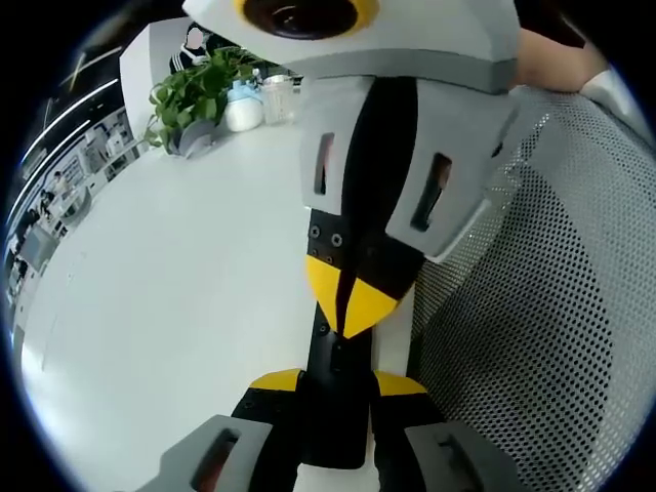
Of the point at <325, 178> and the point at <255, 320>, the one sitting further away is the point at <255, 320>.
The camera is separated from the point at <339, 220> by ninety-eight millimetres.
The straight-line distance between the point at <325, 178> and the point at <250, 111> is six hundred seven millimetres.
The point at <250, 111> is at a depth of four hundred eighty-five millimetres.
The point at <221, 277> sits one hundred ninety millimetres from the camera.
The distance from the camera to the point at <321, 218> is one hundred five millimetres.
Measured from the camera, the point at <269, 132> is four hundred fifty-three millimetres away.
